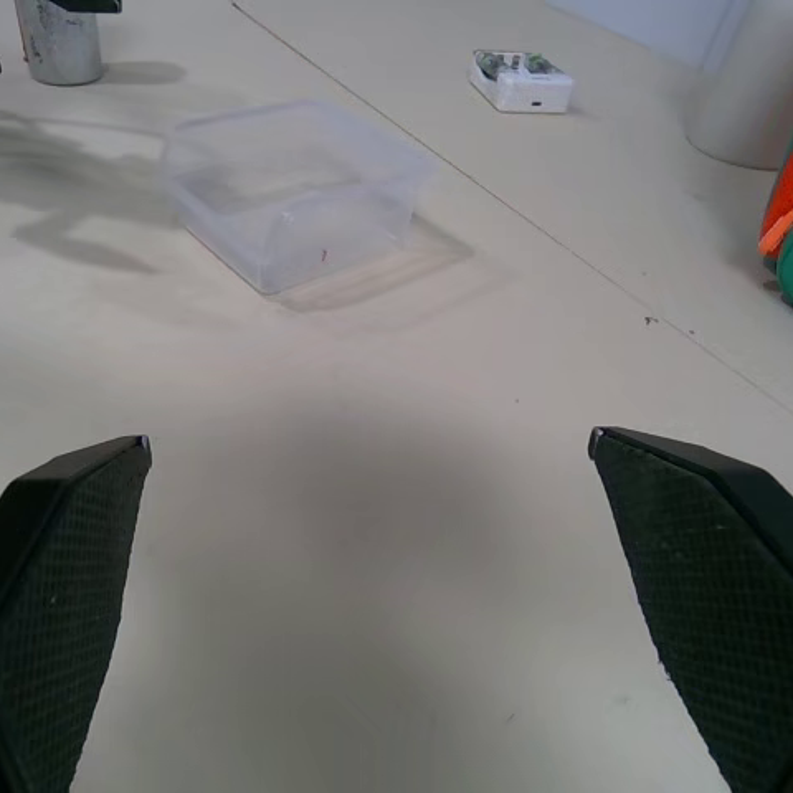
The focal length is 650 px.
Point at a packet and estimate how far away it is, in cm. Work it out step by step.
Location: (519, 80)
Endpoints: (471, 80), (572, 85)
Apparent size = √((572 − 471)² + (85 − 80)²) = 101 px
True size ≈ 7.7 cm
Depth = focal length × true size / apparent size = 650 × 7.7 / 101 = 49.6 cm
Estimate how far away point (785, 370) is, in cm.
28.6
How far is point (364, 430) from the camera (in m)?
0.24
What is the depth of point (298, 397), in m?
0.25
